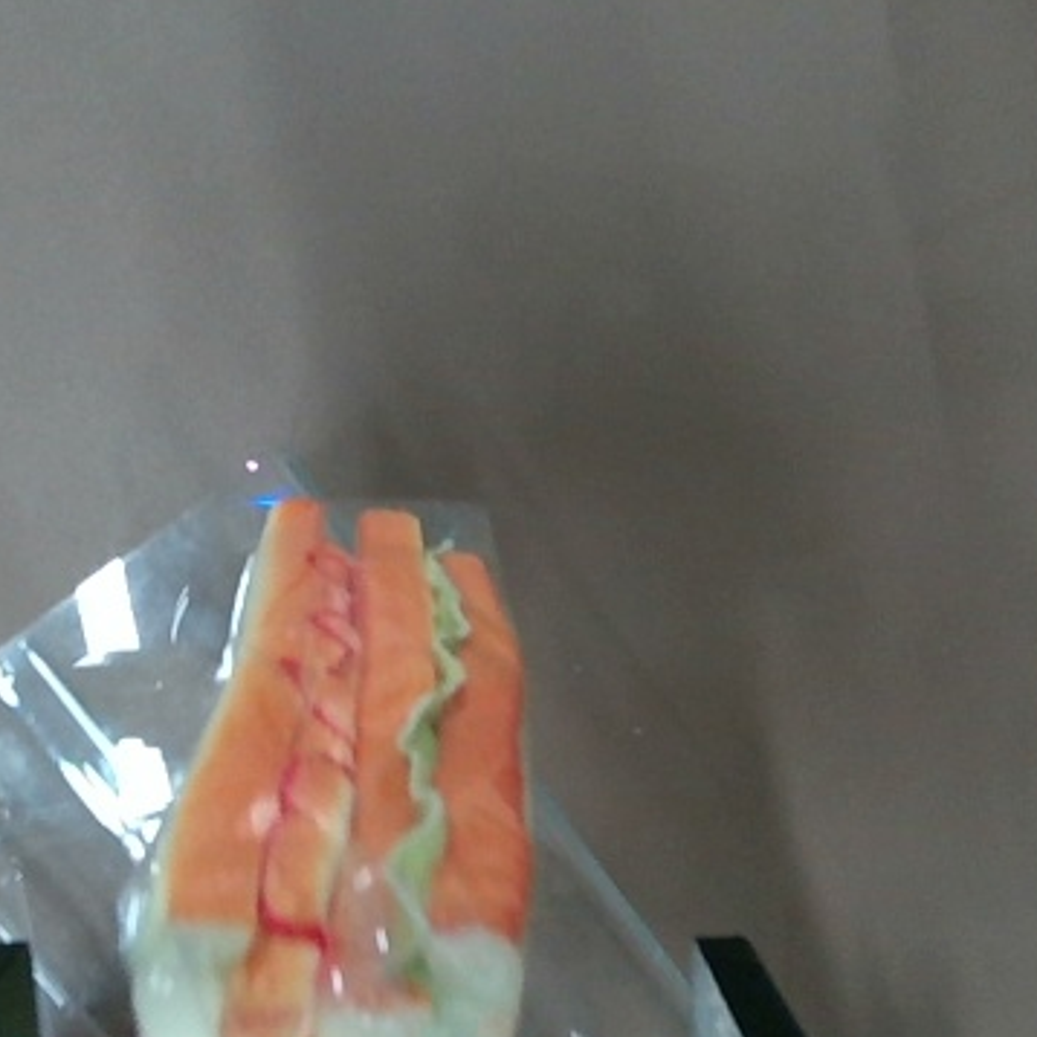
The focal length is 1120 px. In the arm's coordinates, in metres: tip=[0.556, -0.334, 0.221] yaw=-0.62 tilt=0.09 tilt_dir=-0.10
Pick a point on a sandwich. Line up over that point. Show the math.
Sandwich: pixel (340, 882)
Spot straight below the gripper: (374, 949)
Error right in the picture ≈ -0.004 m
Error up in the picture ≈ 0.016 m
Picture right, in the arm's axes = (cos(yaw), sin(yaw)) = (cos(-0.62), sin(-0.62)) = (0.814, -0.581)
Picture up, in the arm's axes = (-sin(yaw), cos(yaw)) = (0.581, 0.814)
Move = error right * picture right + error up * picture up = -0.004 * (0.814, -0.581) + 0.016 * (0.581, 0.814) = (0.006, 0.015) m
Goal = tip + move = (0.556, -0.334) + (0.006, 0.015) = (0.562, -0.319) m
Length of the move = sqrt(0.006^2 + 0.015^2) = 0.016 m
Already lined up (within 0.02 m)? 0.016 < 0.02, so yes
